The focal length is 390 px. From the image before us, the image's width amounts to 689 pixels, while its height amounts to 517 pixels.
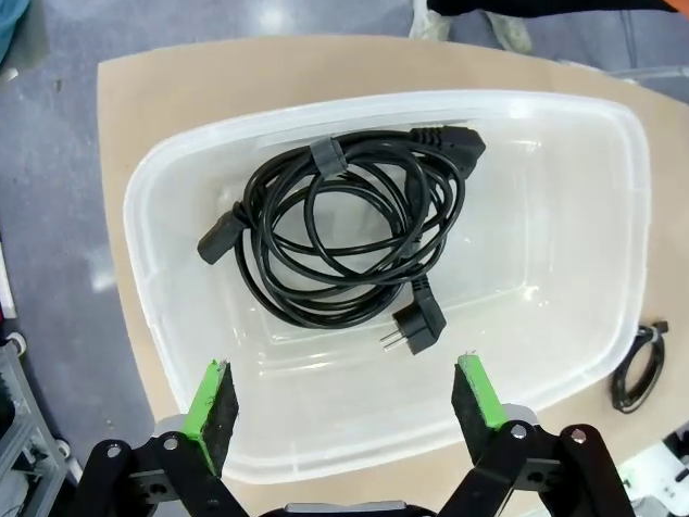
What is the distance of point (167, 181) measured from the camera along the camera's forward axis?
0.180 m

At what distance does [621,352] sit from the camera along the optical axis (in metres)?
0.253

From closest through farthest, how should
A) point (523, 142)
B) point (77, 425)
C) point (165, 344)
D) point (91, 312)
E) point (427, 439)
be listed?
point (165, 344) < point (427, 439) < point (523, 142) < point (91, 312) < point (77, 425)

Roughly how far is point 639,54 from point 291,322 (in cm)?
194.6

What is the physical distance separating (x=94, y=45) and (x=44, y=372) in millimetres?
1163

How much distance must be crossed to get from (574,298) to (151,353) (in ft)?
1.216

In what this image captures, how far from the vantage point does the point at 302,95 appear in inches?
10.86

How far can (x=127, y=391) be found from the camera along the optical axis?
121.7 centimetres

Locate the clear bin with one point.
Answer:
(608,237)

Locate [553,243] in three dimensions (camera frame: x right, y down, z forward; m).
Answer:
(0.189, -0.014, 0.323)

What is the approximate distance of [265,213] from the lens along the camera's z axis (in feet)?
0.760

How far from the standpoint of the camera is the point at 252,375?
30.0 centimetres

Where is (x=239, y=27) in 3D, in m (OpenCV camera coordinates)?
(-0.306, -0.678, 0.992)

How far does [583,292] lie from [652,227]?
206 mm

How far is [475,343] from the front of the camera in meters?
0.320

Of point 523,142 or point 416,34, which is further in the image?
point 416,34

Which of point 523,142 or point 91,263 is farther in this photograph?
point 91,263

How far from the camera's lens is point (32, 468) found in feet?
3.261
